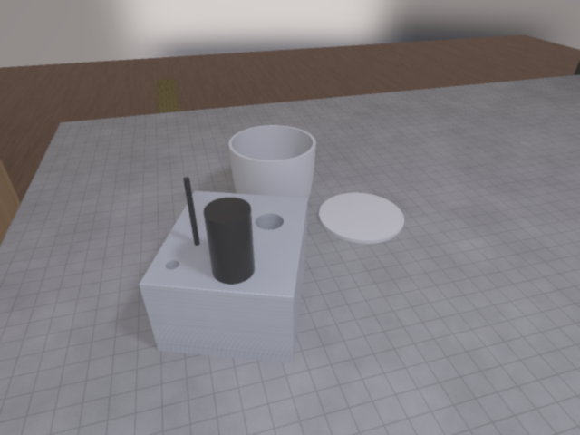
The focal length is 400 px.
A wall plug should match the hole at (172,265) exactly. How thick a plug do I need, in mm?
10 mm.

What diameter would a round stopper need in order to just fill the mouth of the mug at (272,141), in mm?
88 mm.

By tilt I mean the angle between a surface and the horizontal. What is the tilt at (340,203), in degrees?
0°.

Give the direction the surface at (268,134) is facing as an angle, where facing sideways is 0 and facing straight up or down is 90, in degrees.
1°.

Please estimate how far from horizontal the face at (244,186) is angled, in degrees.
86°.

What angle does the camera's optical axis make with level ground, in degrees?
35°.

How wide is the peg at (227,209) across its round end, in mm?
30 mm.

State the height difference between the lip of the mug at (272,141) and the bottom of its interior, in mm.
79 mm.

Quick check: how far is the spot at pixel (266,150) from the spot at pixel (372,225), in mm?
156 mm.

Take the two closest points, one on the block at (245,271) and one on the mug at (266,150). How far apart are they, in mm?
45 mm.

